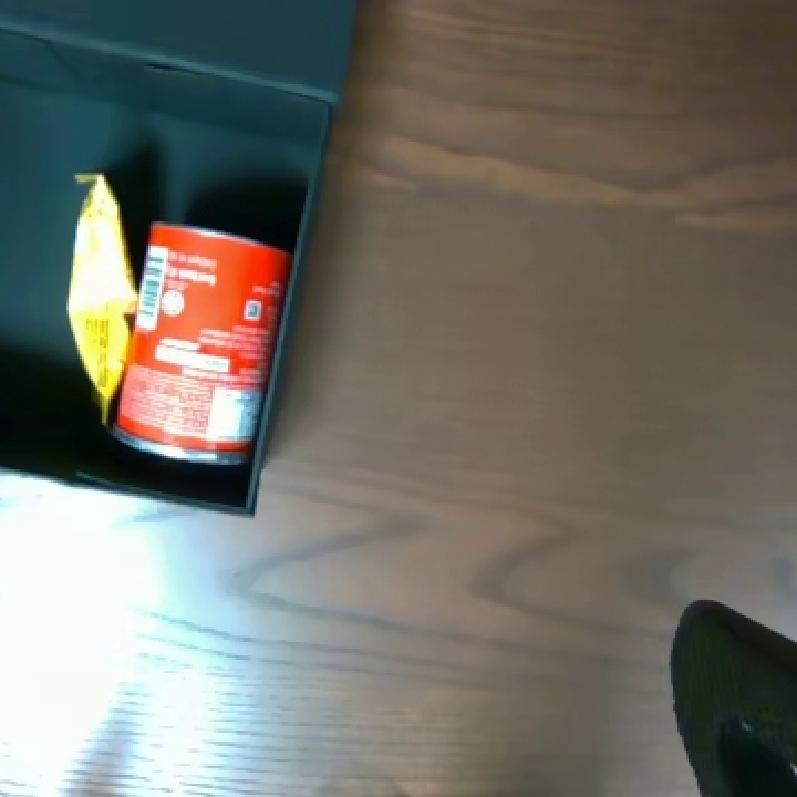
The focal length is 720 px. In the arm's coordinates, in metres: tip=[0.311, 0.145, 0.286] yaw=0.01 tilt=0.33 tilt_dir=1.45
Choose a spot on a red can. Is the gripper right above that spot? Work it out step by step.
Red can: at (215, 275)
Where the gripper would land: (293, 402)
Error right in the image ≈ -0.034 m
Error up in the image ≈ 0.062 m
Image right, in the arm's axes = (cos(yaw), sin(yaw)) = (cos(0.01), sin(0.01)) = (1.000, 0.010)
Image up, in the arm's axes = (-sin(yaw), cos(yaw)) = (-0.010, 1.000)
Move = error right × image right + error up × image up = -0.034 × (1.000, 0.010) + 0.062 × (-0.010, 1.000) = (-0.035, 0.062) m
Goal = tip + move = (0.311, 0.145) + (-0.035, 0.062) = (0.276, 0.207) m
Distance to move = √((-0.035)² + 0.062²) = 0.071 m
Lined up (within 0.02 m)? 0.071 ≥ 0.02, so no
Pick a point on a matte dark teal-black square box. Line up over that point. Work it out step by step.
Matte dark teal-black square box: at (18, 96)
Where the gripper would land: (293, 402)
Error right in the image ≈ -0.140 m
Error up in the image ≈ 0.155 m
Image right, in the arm's axes = (cos(yaw), sin(yaw)) = (cos(0.01), sin(0.01)) = (1.000, 0.010)
Image up, in the arm's axes = (-sin(yaw), cos(yaw)) = (-0.010, 1.000)
Move = error right × image right + error up × image up = -0.140 × (1.000, 0.010) + 0.155 × (-0.010, 1.000) = (-0.142, 0.154) m
Goal = tip + move = (0.311, 0.145) + (-0.142, 0.154) = (0.169, 0.299) m
Distance to move = √((-0.142)² + 0.154²) = 0.209 m
Lined up to begin with (within 0.02 m)? 0.209 ≥ 0.02, so no
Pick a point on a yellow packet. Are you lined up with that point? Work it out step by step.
Yellow packet: at (102, 306)
Where the gripper would land: (293, 402)
Error right in the image ≈ -0.091 m
Error up in the image ≈ 0.050 m
Image right, in the arm's axes = (cos(yaw), sin(yaw)) = (cos(0.01), sin(0.01)) = (1.000, 0.010)
Image up, in the arm's axes = (-sin(yaw), cos(yaw)) = (-0.010, 1.000)
Move = error right × image right + error up × image up = -0.091 × (1.000, 0.010) + 0.050 × (-0.010, 1.000) = (-0.091, 0.049) m
Goal = tip + move = (0.311, 0.145) + (-0.091, 0.049) = (0.220, 0.194) m
Distance to move = √((-0.091)² + 0.049²) = 0.103 m
Lined up (within 0.02 m)? 0.103 ≥ 0.02, so no
